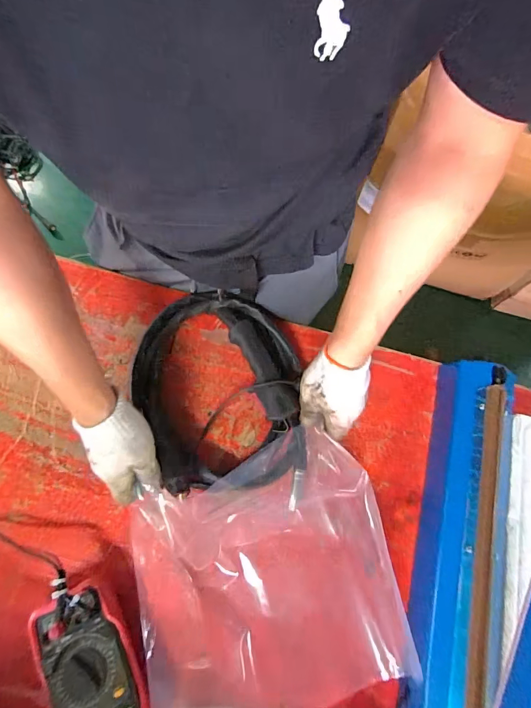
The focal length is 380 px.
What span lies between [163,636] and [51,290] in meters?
0.426

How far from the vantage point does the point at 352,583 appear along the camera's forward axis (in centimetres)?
49.1

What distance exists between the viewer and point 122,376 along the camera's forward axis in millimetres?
564

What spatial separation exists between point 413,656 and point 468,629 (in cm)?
7.3

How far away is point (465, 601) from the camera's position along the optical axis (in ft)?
1.379

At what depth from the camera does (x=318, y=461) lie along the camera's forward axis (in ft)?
1.747

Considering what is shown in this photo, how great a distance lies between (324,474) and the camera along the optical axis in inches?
20.82

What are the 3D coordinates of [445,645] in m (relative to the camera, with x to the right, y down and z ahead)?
(0.198, 0.320, 0.413)

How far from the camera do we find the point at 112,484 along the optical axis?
1.465 feet

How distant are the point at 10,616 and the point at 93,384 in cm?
33.4

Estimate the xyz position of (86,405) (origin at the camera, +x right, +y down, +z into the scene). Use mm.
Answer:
(-190, 55, 397)

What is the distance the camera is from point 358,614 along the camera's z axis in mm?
478

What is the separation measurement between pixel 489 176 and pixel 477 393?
27.9 cm

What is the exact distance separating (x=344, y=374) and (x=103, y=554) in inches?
15.30

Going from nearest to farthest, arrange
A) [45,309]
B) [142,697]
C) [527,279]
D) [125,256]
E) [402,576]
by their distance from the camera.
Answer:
[45,309]
[142,697]
[402,576]
[125,256]
[527,279]

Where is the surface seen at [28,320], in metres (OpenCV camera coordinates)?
(-0.221, -0.031, 0.349)

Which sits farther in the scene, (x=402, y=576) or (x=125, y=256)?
(x=125, y=256)

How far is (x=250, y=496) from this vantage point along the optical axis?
51.4cm

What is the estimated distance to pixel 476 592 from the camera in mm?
418

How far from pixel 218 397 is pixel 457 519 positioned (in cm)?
34.7

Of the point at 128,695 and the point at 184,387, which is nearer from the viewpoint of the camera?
the point at 128,695

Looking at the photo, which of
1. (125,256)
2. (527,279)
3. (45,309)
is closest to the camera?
(45,309)

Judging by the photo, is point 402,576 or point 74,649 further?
point 402,576
